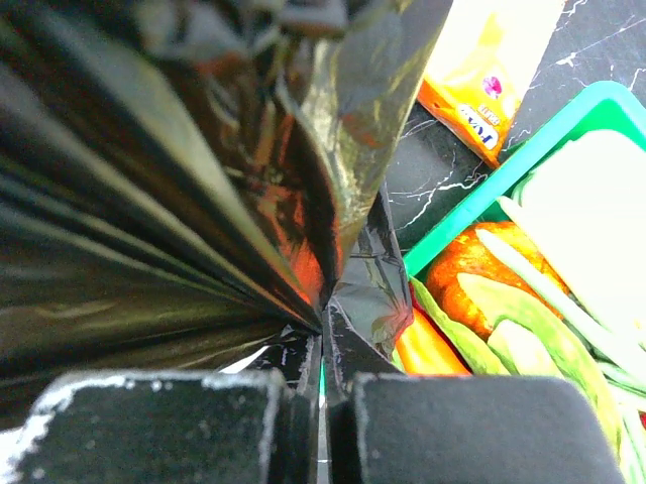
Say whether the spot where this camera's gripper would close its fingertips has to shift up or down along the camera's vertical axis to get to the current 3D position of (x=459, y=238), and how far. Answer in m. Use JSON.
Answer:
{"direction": "up", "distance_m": 0.024}

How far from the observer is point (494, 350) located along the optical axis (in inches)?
8.08

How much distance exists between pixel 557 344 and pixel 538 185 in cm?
9.8

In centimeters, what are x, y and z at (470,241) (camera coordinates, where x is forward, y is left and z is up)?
(22.9, -8.3, 0.3)

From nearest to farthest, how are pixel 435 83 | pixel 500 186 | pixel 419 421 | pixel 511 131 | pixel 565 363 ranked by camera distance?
1. pixel 419 421
2. pixel 565 363
3. pixel 500 186
4. pixel 435 83
5. pixel 511 131

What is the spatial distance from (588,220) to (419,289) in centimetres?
11.4

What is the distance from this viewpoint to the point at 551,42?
0.290 metres

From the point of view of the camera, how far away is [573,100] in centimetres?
23.0

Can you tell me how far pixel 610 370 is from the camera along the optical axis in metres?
0.206

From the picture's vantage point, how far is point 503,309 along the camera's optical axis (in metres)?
0.195

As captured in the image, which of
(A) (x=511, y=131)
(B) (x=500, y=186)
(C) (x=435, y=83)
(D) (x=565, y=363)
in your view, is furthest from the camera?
(A) (x=511, y=131)

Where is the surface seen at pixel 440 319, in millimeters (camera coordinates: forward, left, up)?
(206, -59, -38)

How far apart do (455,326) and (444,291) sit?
0.026 m

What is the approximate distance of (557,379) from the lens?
0.110ft

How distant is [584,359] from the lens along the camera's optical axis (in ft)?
0.603

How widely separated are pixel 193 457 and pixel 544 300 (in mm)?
209

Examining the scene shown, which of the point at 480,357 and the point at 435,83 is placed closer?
the point at 480,357

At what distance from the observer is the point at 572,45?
0.292m

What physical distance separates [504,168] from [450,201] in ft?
0.197

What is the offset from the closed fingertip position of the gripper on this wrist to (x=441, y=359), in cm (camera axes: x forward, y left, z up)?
(5.8, -6.2, -4.0)

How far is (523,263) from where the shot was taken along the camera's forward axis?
0.654ft

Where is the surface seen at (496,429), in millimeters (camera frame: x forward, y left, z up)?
(31, -13, -14)

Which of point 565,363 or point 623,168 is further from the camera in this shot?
point 623,168

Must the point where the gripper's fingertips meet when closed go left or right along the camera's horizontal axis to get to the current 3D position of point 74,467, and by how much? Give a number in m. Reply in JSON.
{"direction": "left", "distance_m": 0.017}

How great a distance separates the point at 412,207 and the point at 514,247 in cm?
7.8

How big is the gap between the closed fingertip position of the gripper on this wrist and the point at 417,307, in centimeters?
9.1

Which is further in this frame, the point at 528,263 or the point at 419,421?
the point at 528,263
